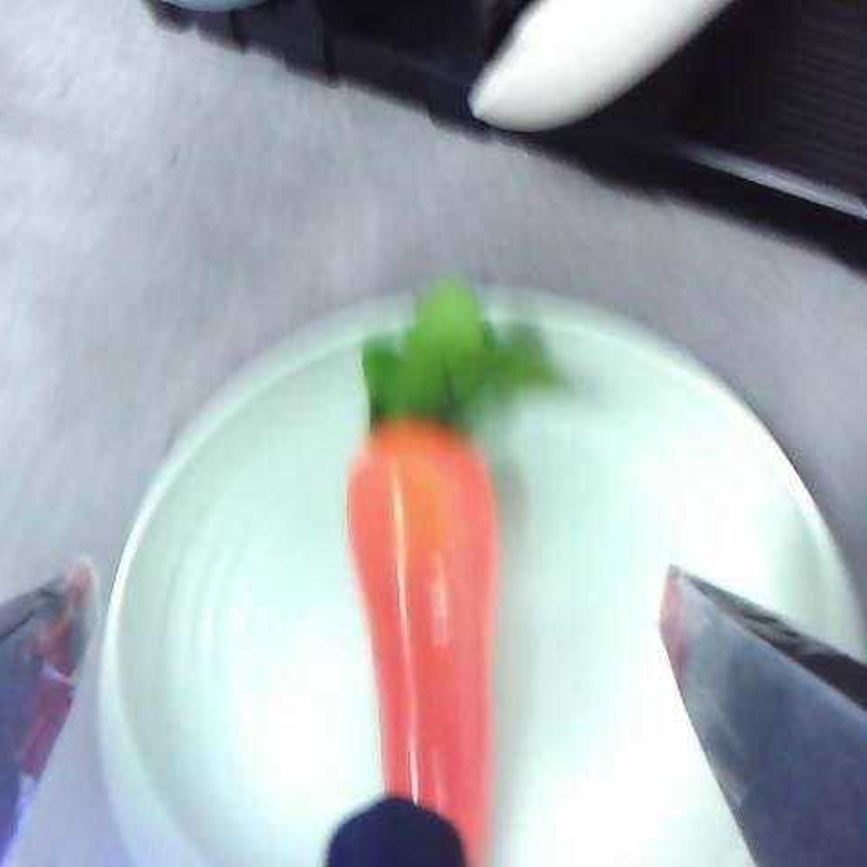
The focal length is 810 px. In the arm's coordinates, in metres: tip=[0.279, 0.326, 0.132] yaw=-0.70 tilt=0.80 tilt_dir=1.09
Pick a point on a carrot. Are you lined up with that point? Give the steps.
Carrot: at (425, 580)
Going straight down, the gripper lands at: (452, 658)
Error right in the image: about -0.005 m
Error up in the image: about 0.019 m
Image right, in the arm's axes = (cos(yaw), sin(yaw)) = (cos(-0.70), sin(-0.70)) = (0.765, -0.644)
Image up, in the arm's axes = (-sin(yaw), cos(yaw)) = (0.644, 0.765)
Move = error right * image right + error up * image up = -0.005 * (0.765, -0.644) + 0.019 * (0.644, 0.765) = (0.008, 0.018) m
Target = tip + move = (0.279, 0.326) + (0.008, 0.018) = (0.287, 0.344) m
Length of the move = sqrt(0.008^2 + 0.018^2) = 0.01970 m
Lined up (within 0.02 m)? 0.01970 < 0.02, so yes
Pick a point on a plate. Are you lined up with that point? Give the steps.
Plate: at (224, 598)
Going straight down, the gripper lands at: (452, 658)
Error right in the image: about -0.077 m
Error up in the image: about 0.024 m
Image right, in the arm's axes = (cos(yaw), sin(yaw)) = (cos(-0.70), sin(-0.70)) = (0.765, -0.644)
Image up, in the arm's axes = (-sin(yaw), cos(yaw)) = (0.644, 0.765)
Move = error right * image right + error up * image up = -0.077 * (0.765, -0.644) + 0.024 * (0.644, 0.765) = (-0.043, 0.068) m
Target = tip + move = (0.279, 0.326) + (-0.043, 0.068) = (0.236, 0.394) m
Length of the move = sqrt((-0.043)^2 + 0.068^2) = 0.080 m
Lined up (within 0.02 m)? 0.080 >= 0.02, so no
